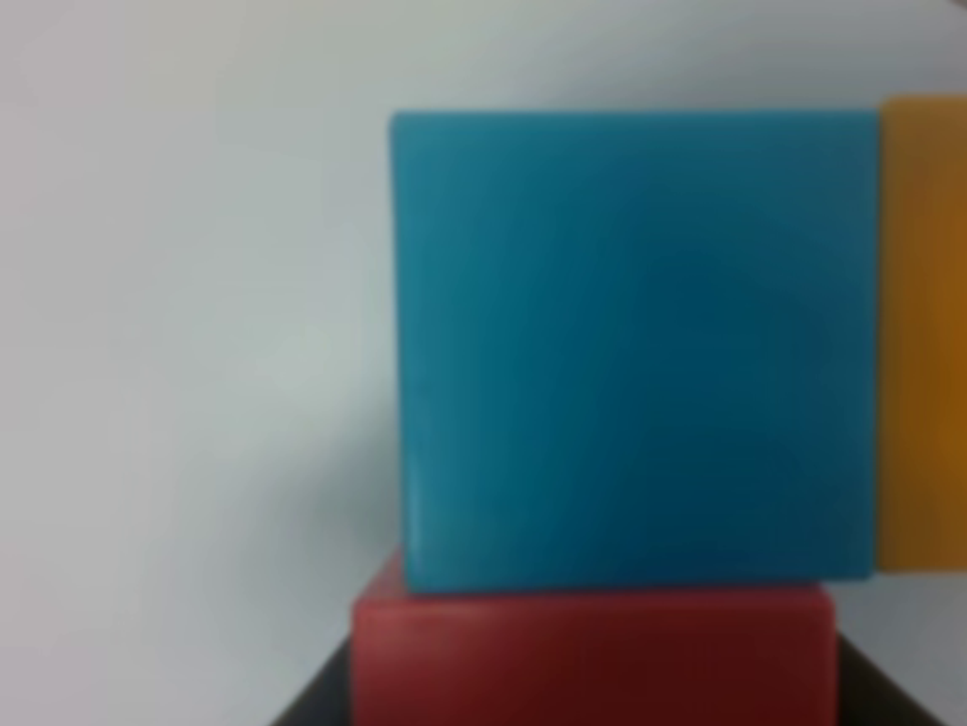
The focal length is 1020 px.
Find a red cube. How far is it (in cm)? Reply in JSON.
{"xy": [676, 698], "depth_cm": 10.0}
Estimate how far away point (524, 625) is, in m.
0.100
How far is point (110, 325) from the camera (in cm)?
18.5
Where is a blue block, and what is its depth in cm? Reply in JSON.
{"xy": [637, 293], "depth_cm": 9.8}
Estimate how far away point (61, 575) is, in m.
0.189
